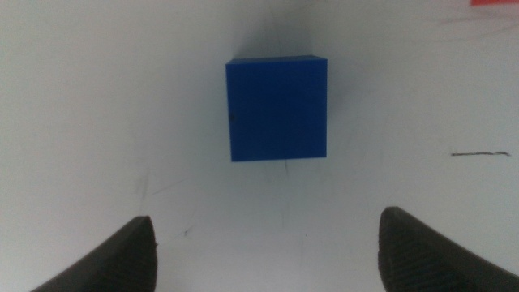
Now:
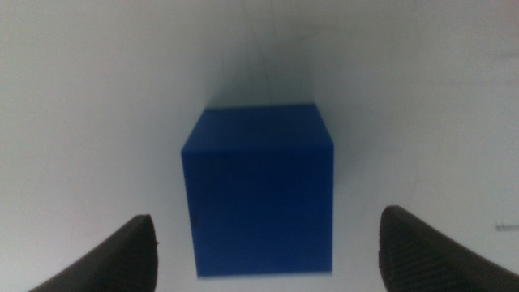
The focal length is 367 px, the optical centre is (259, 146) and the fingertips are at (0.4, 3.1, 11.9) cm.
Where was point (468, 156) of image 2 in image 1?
[425, 94]
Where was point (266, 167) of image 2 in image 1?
[281, 77]
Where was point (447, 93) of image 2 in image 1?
[407, 47]
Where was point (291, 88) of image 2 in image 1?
[295, 44]
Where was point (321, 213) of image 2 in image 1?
[318, 112]
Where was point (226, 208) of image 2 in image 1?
[254, 107]
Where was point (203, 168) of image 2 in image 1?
[239, 77]
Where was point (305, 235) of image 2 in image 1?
[307, 128]
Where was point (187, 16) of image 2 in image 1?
out of view
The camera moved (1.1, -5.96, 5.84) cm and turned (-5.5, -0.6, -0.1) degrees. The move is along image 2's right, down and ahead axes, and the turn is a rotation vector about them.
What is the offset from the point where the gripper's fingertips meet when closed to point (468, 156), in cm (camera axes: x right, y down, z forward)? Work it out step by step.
Same point in image 1: (425, 94)
Lens distortion: small
Without the rotation = (425, 94) rotated by (5.5, 0.6, 0.1) degrees = (433, 57)
Disparity in y = 57 - 156 = -99 px
Pixels from centre = 57 - 146 = -89 px
Depth = (focal length · move down - pixels from centre · move ahead) / disparity = (367 · (-5.96) - (-89) · 5.84) / (-99) = (-2187.32 - (-519.76)) / (-99) = -1667.56 / (-99) = 16.8 cm
Right of the camera = (x - centre x) · depth / focal length = (468 - 259) · 16.8 / 367 = 9.6 cm
Down from the camera = (y - centre y) · depth / focal length = (156 - 146) · 16.8 / 367 = 0.5 cm
Offset = (right, down, depth) - fingertips = (9.6, 0.5, 16.8) - (0.4, 3.1, 11.9) = (9.2, -2.6, 4.9) cm
Would closing now pinch that exact spot? no
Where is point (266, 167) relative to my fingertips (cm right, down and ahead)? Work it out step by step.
Same point in image 1: (281, 77)
Lens distortion: small
Without the rotation = (281, 77) rotated by (5.5, 0.6, 0.1) degrees = (286, 40)
Disparity in y = 40 - 167 = -127 px
Pixels from centre = 40 - 146 = -106 px
Depth = (focal length · move down - pixels from centre · move ahead) / disparity = (367 · (-5.96) - (-106) · 5.84) / (-127) = (-2187.32 - (-619.04)) / (-127) = -1568.28 / (-127) = 12.3 cm
Right of the camera = (x - centre x) · depth / focal length = (266 - 259) · 12.3 / 367 = 0.2 cm
Down from the camera = (y - centre y) · depth / focal length = (167 - 146) · 12.3 / 367 = 0.7 cm
Offset = (right, down, depth) - fingertips = (0.2, 0.7, 12.3) - (0.4, 3.1, 11.9) = (-0.2, -2.4, 0.4) cm
Would closing now pinch that exact spot? no
